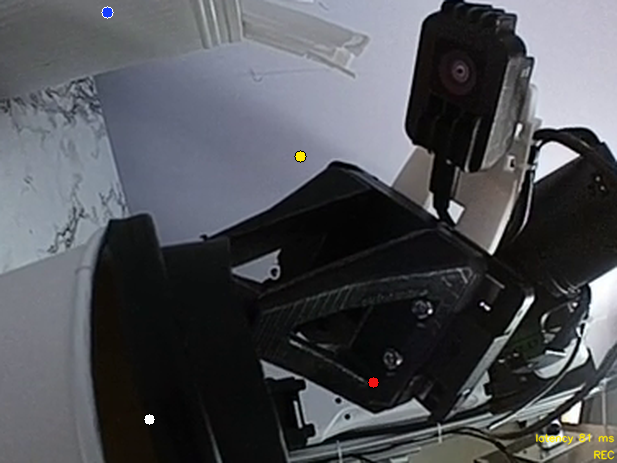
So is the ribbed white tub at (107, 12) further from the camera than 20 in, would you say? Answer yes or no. no
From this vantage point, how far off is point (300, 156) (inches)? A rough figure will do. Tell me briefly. Along the camera's viewing axis, point (300, 156) is 27 in out.
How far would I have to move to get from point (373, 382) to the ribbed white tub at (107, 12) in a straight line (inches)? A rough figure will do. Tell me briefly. distance from point (373, 382) to the ribbed white tub at (107, 12) is roughly 8 in
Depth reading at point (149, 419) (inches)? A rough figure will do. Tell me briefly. The distance from the camera to point (149, 419) is 3 in.
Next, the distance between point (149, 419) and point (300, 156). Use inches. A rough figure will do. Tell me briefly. Point (300, 156) lies at a distance from point (149, 419) of about 24 in.
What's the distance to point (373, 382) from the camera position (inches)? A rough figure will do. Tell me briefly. The range from the camera to point (373, 382) is 7 in.
